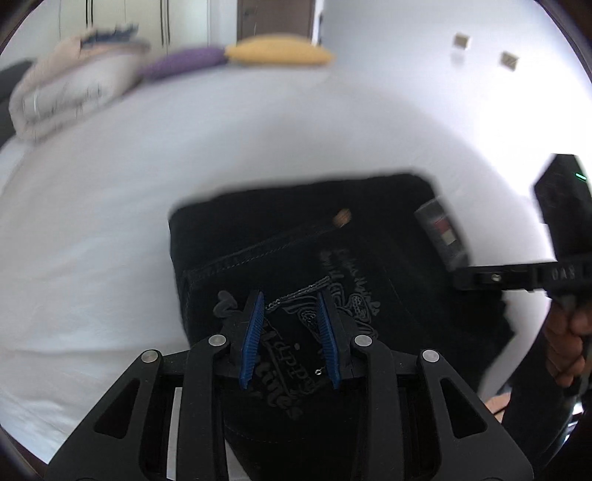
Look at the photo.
Along the camera's viewing axis, the bed at column 110, row 221 is 25.2 cm out.
Along the camera's viewing axis, the spot at column 300, row 137 is 38.9 cm out.
Along the camera's viewing axis, the spot at column 165, row 208 is 27.1 cm out.
Along the camera's viewing axis, the pants at column 296, row 236 is 15.0 cm out.
Along the camera's viewing axis, the spot at column 386, row 91 is 67.0 cm out.
Along the camera's viewing axis, the spot at column 239, row 151 is 35.4 cm out.
The spot at column 161, row 273 is at a depth of 21.6 cm.
The vector from the bed at column 110, row 221 to the pants at column 296, row 236 has a length of 28.5 cm.
